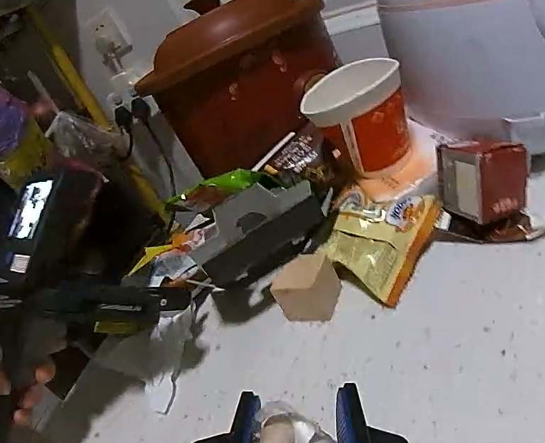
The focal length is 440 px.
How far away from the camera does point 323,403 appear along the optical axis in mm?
252

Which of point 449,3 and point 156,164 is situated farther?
point 156,164

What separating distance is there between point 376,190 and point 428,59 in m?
0.119

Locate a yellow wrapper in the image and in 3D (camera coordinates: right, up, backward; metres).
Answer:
(389, 237), at (0.082, -0.010, -0.305)

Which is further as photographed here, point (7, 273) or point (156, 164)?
point (156, 164)

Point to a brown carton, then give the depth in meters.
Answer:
(485,180), 0.280 meters

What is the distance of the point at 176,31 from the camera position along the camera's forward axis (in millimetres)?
446

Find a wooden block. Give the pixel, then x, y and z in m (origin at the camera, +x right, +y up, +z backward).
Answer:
[307,290], at (0.024, -0.047, -0.298)

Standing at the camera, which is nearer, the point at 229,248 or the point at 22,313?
the point at 22,313

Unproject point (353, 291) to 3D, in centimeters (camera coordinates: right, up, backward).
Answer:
(6.1, -5.2, -32.2)

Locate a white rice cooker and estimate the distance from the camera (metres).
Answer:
(496, 23), 0.267 metres

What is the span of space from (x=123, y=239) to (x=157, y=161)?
0.183m

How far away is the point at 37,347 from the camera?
260mm

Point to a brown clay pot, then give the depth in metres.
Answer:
(239, 73), 0.410 metres

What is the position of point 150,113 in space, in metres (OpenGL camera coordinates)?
(-0.218, 0.199, -0.757)

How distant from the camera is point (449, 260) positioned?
0.303 meters

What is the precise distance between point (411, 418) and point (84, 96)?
79.1cm

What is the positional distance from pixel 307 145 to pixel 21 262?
254 millimetres

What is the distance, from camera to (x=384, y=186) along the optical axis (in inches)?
13.85

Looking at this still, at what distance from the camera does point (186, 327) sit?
0.370 meters

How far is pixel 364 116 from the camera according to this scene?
32.0 centimetres

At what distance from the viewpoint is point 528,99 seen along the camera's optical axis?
0.289 meters
